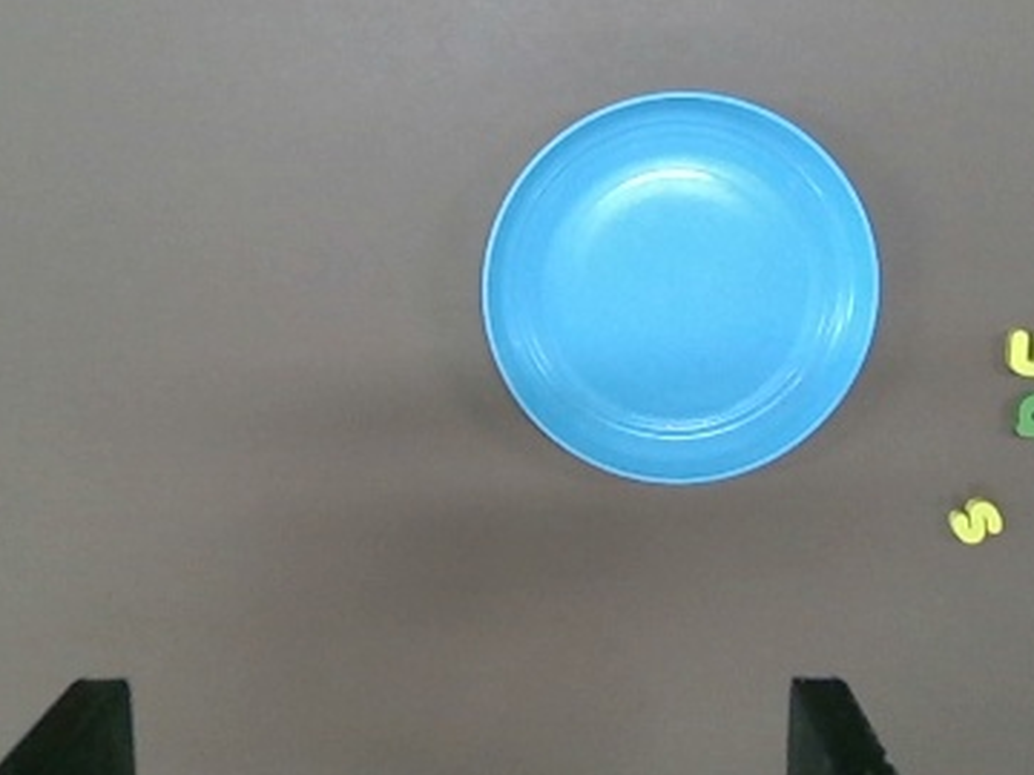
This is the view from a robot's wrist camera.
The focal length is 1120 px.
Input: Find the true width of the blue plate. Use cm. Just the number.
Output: 19.6
